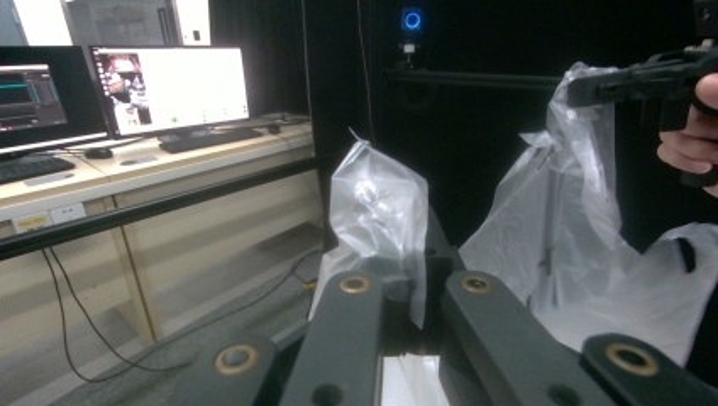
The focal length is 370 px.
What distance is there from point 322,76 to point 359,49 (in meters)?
0.188

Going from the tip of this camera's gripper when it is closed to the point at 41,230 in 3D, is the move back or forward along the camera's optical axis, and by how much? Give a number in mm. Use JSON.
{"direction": "forward", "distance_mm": 722}

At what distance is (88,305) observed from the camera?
1.287 m

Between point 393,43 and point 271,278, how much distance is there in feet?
4.225

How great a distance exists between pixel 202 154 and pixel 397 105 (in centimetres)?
81.9

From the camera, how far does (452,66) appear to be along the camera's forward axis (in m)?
1.373

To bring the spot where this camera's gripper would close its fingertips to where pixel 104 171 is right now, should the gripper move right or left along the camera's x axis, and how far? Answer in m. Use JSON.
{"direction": "left", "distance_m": 0.895}

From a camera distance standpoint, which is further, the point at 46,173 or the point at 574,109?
the point at 46,173

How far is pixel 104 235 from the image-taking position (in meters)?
1.278

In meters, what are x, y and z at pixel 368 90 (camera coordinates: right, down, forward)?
(0.036, -0.460, 1.495)

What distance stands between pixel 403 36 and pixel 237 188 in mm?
848

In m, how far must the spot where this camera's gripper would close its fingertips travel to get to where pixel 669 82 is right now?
0.274

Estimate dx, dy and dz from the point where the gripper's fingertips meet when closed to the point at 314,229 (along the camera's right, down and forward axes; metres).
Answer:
(-0.306, 0.161, 2.300)

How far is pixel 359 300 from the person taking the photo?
0.068m

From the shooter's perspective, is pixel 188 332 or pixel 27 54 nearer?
pixel 27 54

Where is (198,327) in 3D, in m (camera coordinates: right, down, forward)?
(-0.701, 0.542, 1.600)

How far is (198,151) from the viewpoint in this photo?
1504mm

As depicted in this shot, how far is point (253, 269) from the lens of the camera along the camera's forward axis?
199.6cm

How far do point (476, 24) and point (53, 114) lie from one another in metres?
1.596

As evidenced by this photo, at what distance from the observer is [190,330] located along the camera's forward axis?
1.577 m

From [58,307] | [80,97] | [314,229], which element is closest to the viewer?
[58,307]

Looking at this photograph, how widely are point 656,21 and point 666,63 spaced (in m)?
0.935

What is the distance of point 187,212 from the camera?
149.8cm

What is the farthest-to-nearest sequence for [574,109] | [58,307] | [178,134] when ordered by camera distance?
1. [178,134]
2. [58,307]
3. [574,109]

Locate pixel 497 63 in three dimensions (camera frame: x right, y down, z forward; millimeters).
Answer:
(474, -483, 1260)

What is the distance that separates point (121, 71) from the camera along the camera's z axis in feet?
4.797

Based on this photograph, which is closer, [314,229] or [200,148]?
[200,148]
